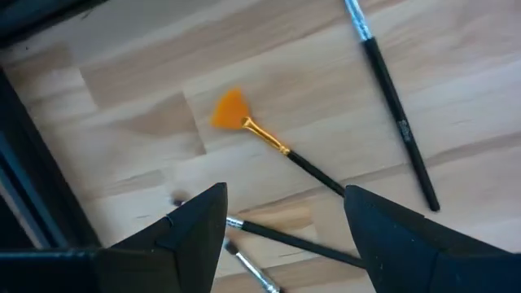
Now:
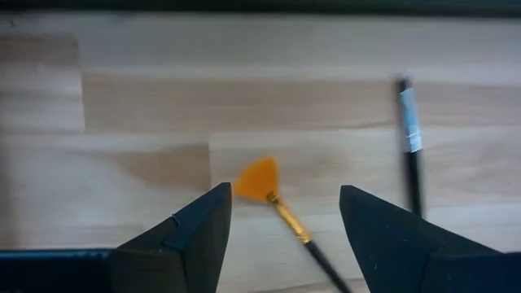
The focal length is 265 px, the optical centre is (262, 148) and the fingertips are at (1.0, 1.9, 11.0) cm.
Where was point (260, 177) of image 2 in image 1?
[232, 108]
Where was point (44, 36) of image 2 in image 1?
[48, 49]
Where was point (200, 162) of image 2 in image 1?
[182, 110]
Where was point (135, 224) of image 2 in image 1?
[154, 170]
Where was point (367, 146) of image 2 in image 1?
[321, 49]
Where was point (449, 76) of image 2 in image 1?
out of view
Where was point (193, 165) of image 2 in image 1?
[178, 114]
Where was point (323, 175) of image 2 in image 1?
[290, 89]
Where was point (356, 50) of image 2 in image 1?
out of view
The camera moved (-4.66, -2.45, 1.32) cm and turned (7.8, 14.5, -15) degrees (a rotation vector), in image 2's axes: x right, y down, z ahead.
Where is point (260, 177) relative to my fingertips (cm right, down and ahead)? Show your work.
Same point in image 1: (232, 108)
Lens distortion: small
Corrected for the turn = (232, 108) rotated by (-7.8, -14.5, 15) degrees = (170, 127)
Parallax in x = 170 - 260 = -90 px
Pixels from centre = 170 - 262 = -92 px
Depth = (focal length · move right - pixels from centre · move ahead) / parallax = (265 · (-4.66) - (-92) · 1.32) / (-90) = (-1234.9 - (-121.44)) / (-90) = -1113.46 / (-90) = 12.4 cm
Right of the camera = (x - centre x) · depth / focal length = (260 - 262) · 12.4 / 265 = -0.1 cm
Down from the camera = (y - centre y) · depth / focal length = (177 - 148) · 12.4 / 265 = 1.4 cm
From the fingertips = (right, down, depth) - fingertips = (-0.1, 1.4, 12.4) - (1.0, 1.9, 11.0) = (-1.1, -0.5, 1.4) cm
Would the fingertips close on that exact spot? maybe
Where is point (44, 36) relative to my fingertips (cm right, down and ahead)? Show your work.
Same point in image 1: (48, 49)
Lens distortion: small
Corrected for the turn = (48, 49) rotated by (-7.8, -14.5, 15) degrees = (-33, -3)
Parallax in x = -33 - 44 = -77 px
Pixels from centre = -33 - 262 = -295 px
Depth = (focal length · move right - pixels from centre · move ahead) / parallax = (265 · (-4.66) - (-295) · 1.32) / (-77) = (-1234.9 - (-389.4)) / (-77) = -845.5 / (-77) = 11.0 cm
Right of the camera ≈ -9.2 cm
Down from the camera ≈ -4.7 cm
From the fingertips = (right, down, depth) - fingertips = (-9.2, -4.7, 11.0) - (1.0, 1.9, 11.0) = (-10.2, -6.6, 0.0) cm
Would the fingertips close on that exact spot? no
